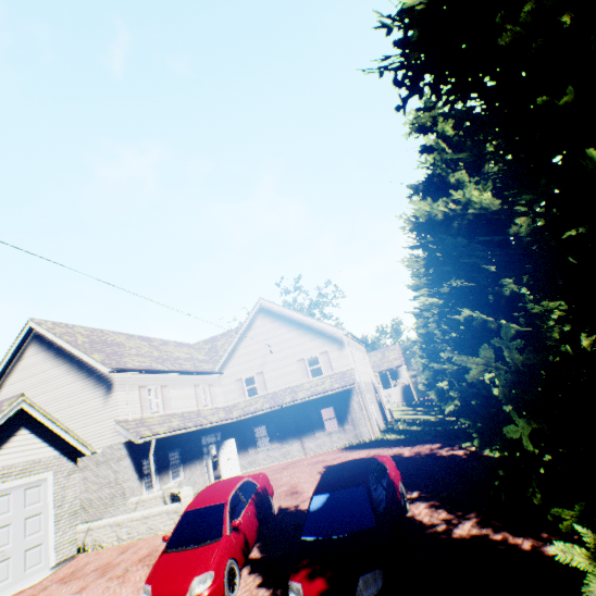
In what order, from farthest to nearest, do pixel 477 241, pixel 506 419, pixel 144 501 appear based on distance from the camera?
pixel 144 501 → pixel 477 241 → pixel 506 419

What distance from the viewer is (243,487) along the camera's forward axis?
33.2ft

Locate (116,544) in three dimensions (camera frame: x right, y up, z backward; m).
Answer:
(-6.46, -8.75, -12.48)

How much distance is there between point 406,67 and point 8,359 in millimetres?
23822

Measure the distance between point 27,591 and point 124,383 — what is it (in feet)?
27.0

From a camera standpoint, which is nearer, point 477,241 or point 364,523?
point 364,523

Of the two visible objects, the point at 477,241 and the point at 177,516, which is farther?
the point at 177,516

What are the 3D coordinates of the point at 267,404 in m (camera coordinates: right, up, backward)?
(-2.13, -7.17, -23.88)

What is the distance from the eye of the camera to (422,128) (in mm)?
10264

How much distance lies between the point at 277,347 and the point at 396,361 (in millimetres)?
47099

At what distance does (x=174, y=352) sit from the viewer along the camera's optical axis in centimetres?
2617

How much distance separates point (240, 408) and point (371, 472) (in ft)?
58.4

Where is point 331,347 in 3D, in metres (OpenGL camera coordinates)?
(2.27, -3.37, -24.28)

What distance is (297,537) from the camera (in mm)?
9367

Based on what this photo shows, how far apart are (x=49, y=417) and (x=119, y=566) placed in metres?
5.81

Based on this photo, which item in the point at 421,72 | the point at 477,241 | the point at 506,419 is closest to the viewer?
the point at 506,419

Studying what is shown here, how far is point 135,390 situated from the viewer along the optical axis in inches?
712

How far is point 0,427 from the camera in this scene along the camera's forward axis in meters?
11.8

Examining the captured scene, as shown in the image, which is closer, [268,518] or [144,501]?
[268,518]

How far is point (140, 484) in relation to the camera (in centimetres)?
1652

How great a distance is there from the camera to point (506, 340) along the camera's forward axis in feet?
10.0

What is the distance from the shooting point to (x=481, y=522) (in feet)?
25.7

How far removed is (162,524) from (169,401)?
8.64 m
